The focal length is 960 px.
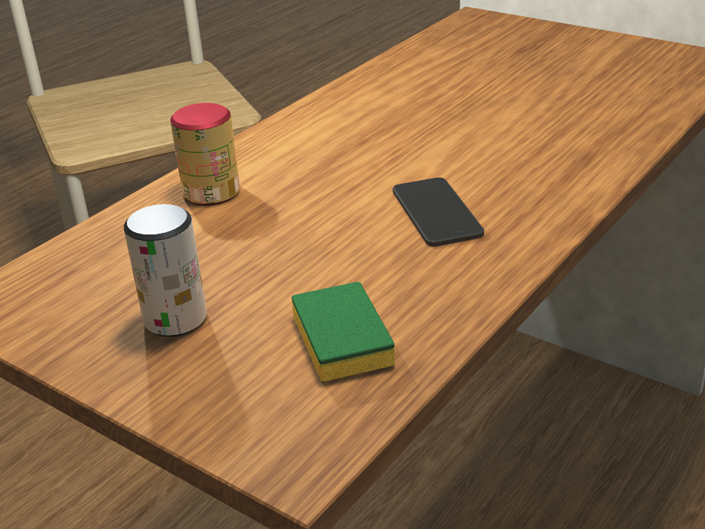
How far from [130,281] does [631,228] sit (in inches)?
42.51

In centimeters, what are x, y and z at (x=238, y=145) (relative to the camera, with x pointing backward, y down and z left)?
(-134.3, -16.6, 16.0)

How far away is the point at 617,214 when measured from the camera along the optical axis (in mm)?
1170

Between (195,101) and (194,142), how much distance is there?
99.1 cm

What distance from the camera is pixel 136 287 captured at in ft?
3.14

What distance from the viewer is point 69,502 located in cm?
174.6

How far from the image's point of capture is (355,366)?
903 millimetres

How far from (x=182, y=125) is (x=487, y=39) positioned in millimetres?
700

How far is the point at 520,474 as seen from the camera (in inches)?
68.79

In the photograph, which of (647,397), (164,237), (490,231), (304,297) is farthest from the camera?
(647,397)

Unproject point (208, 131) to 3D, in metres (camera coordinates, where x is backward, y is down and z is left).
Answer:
(-1.146, -0.159, 0.173)

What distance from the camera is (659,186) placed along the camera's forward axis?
1737 mm

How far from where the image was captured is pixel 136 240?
91.2 cm

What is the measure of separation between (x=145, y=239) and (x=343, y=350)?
0.21 metres

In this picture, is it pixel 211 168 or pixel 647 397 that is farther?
pixel 647 397

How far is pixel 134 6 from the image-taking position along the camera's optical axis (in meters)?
4.19

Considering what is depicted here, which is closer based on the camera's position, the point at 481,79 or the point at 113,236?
the point at 113,236
